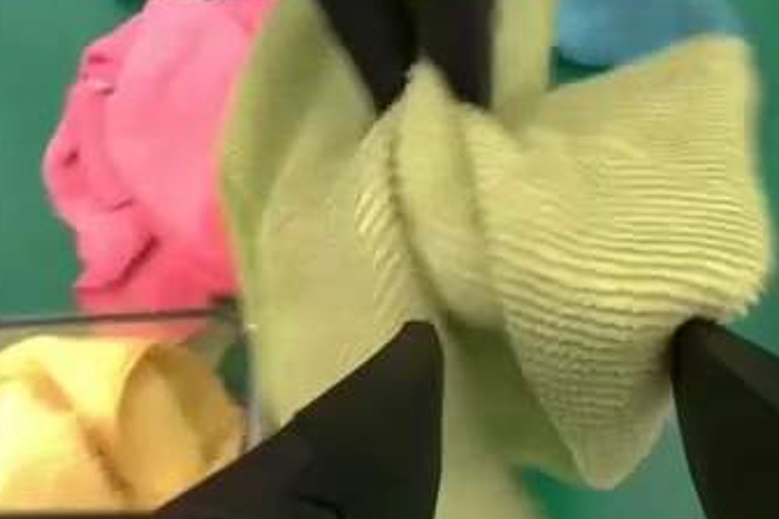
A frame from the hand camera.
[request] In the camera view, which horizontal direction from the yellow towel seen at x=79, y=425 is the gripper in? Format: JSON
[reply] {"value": "right"}
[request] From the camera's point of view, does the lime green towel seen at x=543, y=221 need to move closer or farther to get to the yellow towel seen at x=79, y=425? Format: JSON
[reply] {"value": "farther"}
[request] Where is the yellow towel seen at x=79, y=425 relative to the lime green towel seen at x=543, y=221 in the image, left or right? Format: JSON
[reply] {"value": "left"}
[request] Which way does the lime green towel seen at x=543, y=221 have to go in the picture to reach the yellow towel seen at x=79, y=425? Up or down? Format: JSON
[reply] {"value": "down"}
